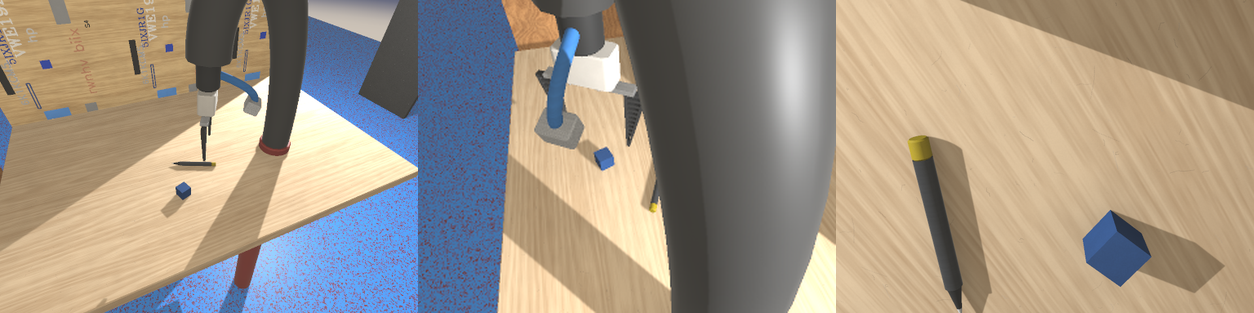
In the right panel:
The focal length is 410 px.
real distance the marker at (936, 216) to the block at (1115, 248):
10 centimetres
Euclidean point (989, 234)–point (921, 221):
4 centimetres
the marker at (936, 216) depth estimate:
24 centimetres
